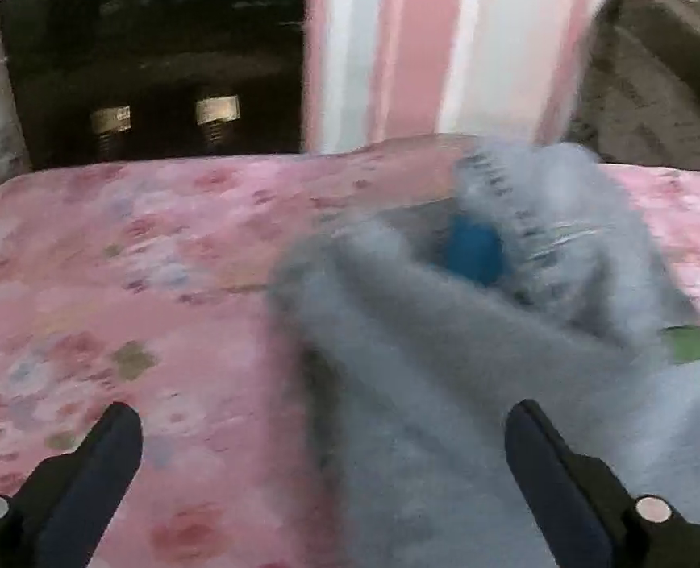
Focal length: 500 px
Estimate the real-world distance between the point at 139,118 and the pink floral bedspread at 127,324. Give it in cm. ~37 cm
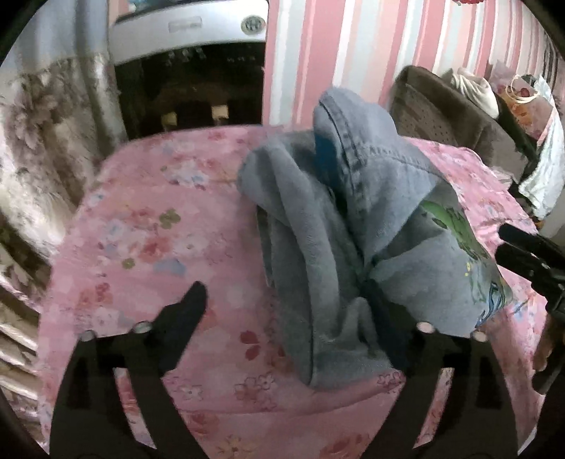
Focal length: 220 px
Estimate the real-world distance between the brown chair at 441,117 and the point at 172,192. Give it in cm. ~87 cm
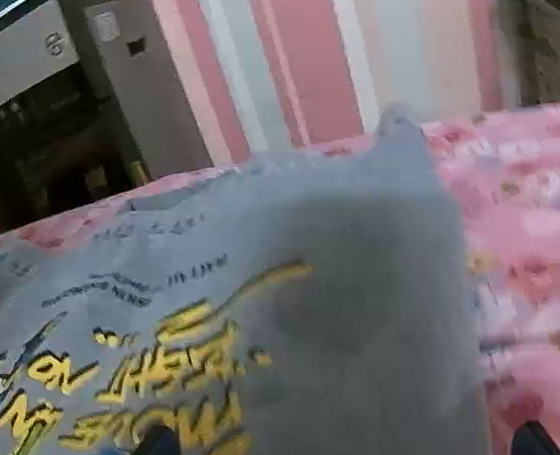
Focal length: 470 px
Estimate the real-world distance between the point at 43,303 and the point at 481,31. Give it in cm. ~83 cm
